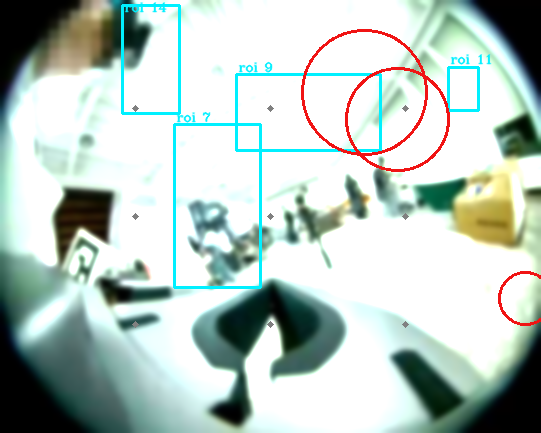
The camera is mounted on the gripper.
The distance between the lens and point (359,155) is 4.16 m.
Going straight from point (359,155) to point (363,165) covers 0.44 m.
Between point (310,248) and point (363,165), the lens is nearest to point (310,248).
